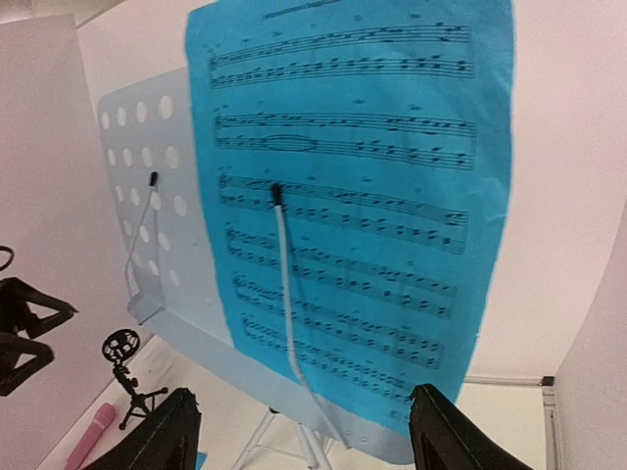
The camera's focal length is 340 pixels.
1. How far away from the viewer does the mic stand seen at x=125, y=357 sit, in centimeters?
63.6 cm
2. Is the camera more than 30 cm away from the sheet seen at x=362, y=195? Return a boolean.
false
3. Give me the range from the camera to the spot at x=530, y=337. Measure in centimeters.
59.3 cm
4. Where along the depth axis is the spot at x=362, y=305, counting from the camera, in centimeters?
19.9 cm
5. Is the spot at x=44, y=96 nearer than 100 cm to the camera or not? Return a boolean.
true
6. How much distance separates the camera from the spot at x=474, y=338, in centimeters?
16.2 cm
